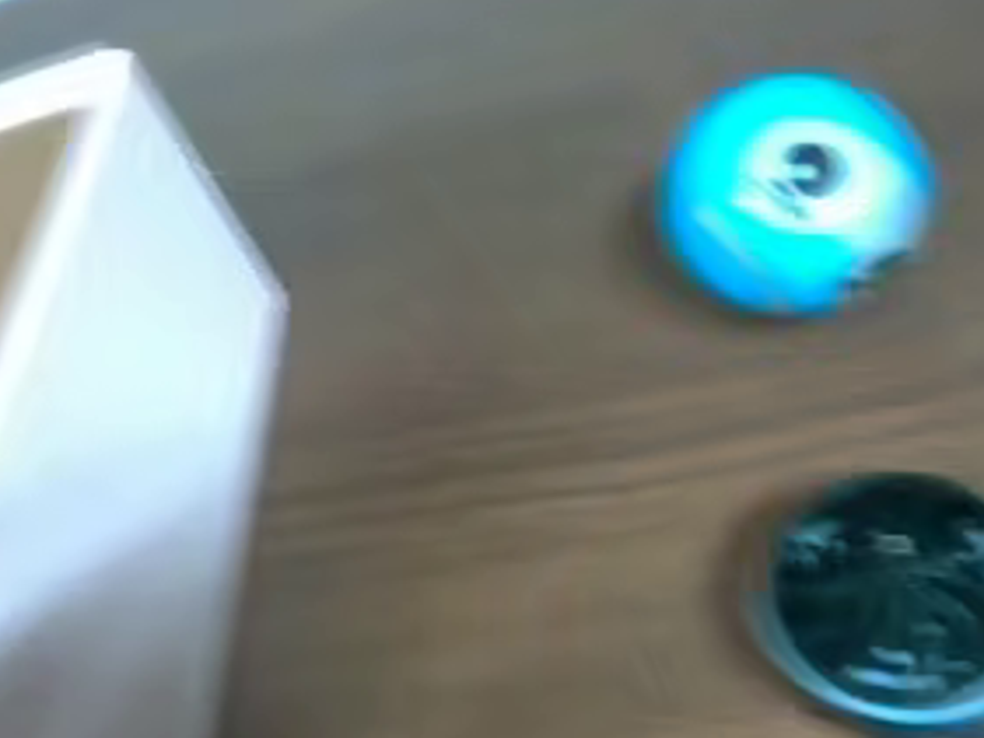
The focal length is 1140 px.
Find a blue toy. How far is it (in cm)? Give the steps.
Location: (796, 187)
Endpoints: (691, 271), (894, 109)
Size in the image = √((894 − 691)² + (271 − 109)²) = 260 px
Real size ≈ 5.8 cm
Depth = focal length × real size / size in the image = 1140 × 5.8 / 260 = 25.4 cm
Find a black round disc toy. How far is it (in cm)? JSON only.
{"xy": [905, 592], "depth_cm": 21.0}
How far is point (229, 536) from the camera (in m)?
0.31
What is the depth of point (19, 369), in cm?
24.4
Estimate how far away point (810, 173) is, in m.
0.25
